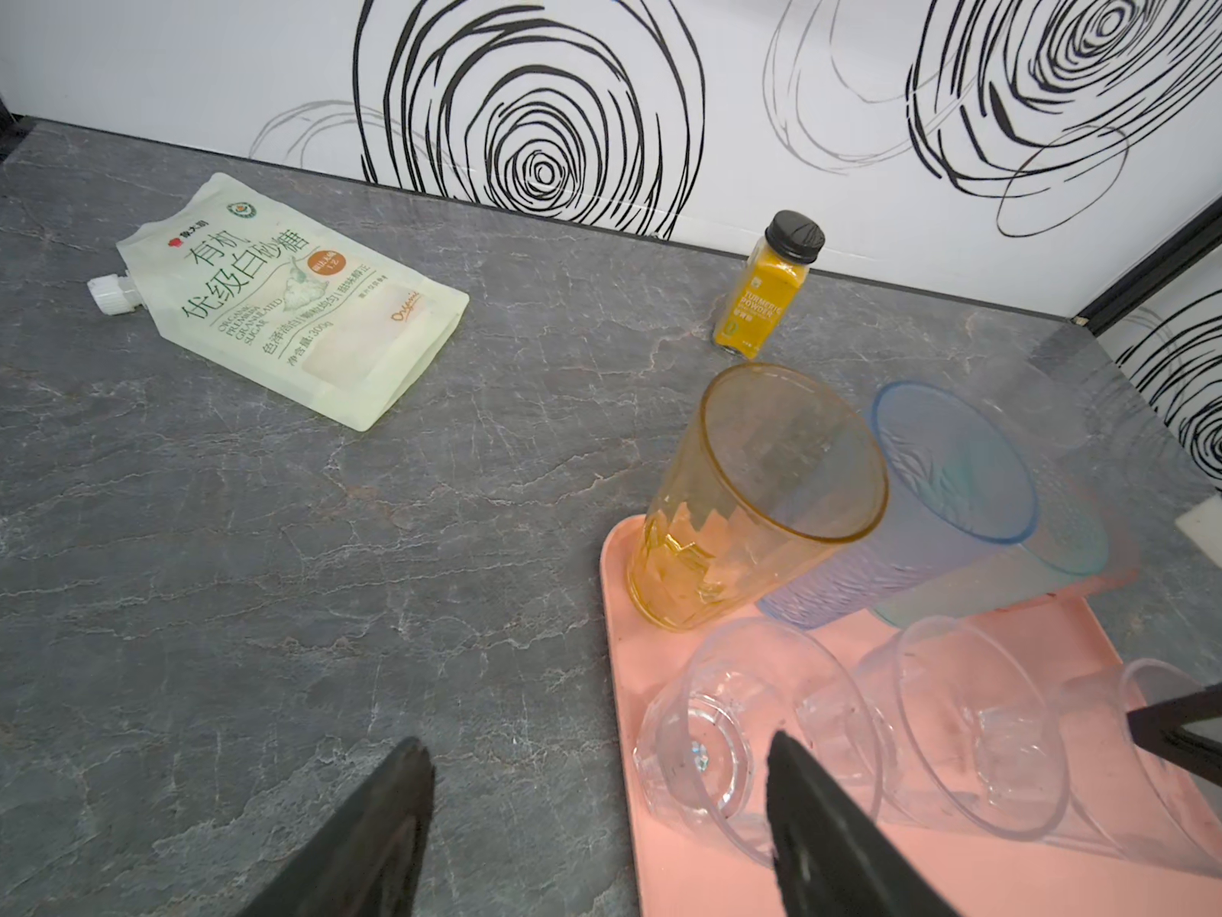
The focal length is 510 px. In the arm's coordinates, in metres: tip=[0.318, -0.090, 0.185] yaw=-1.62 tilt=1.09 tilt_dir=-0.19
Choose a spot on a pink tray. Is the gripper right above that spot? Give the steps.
Pink tray: pixel (990, 876)
Where the gripper would land: (496, 817)
Gap right in the image ≈ 0.268 m
Gap up in the image ≈ -0.026 m
Image right, in the arm's axes = (cos(yaw), sin(yaw)) = (cos(-1.62), sin(-1.62)) = (-0.049, -0.999)
Image up, in the arm's axes = (-sin(yaw), cos(yaw)) = (0.999, -0.049)
Move = gap right × image right + gap up × image up = 0.268 × (-0.049, -0.999) + (-0.026) × (0.999, -0.049) = (-0.039, -0.266) m
Goal = tip + move = (0.318, -0.090) + (-0.039, -0.266) = (0.279, -0.356) m
Length of the move = √((-0.039)² + (-0.266)²) = 0.269 m
Lined up (within 0.02 m)? 0.269 ≥ 0.02, so no
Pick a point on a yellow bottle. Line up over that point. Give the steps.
Yellow bottle: pixel (791, 243)
Where the gripper would land: (496, 817)
Gap right in the image ≈ 0.166 m
Gap up in the image ≈ 0.323 m
Image right, in the arm's axes = (cos(yaw), sin(yaw)) = (cos(-1.62), sin(-1.62)) = (-0.049, -0.999)
Image up, in the arm's axes = (-sin(yaw), cos(yaw)) = (0.999, -0.049)
Move = gap right × image right + gap up × image up = 0.166 × (-0.049, -0.999) + 0.323 × (0.999, -0.049) = (0.315, -0.182) m
Goal = tip + move = (0.318, -0.090) + (0.315, -0.182) = (0.633, -0.272) m
Length of the move = √(0.315² + (-0.182)²) = 0.364 m
Lined up already (within 0.02 m)? 0.364 ≥ 0.02, so no
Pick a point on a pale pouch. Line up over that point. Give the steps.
Pale pouch: pixel (282, 300)
Where the gripper would land: (496, 817)
Gap right in the image ≈ -0.169 m
Gap up in the image ≈ 0.269 m
Image right, in the arm's axes = (cos(yaw), sin(yaw)) = (cos(-1.62), sin(-1.62)) = (-0.049, -0.999)
Image up, in the arm's axes = (-sin(yaw), cos(yaw)) = (0.999, -0.049)
Move = gap right × image right + gap up × image up = -0.169 × (-0.049, -0.999) + 0.269 × (0.999, -0.049) = (0.277, 0.156) m
Goal = tip + move = (0.318, -0.090) + (0.277, 0.156) = (0.595, 0.066) m
Length of the move = √(0.277² + 0.156²) = 0.318 m
Lined up already (within 0.02 m)? 0.318 ≥ 0.02, so no
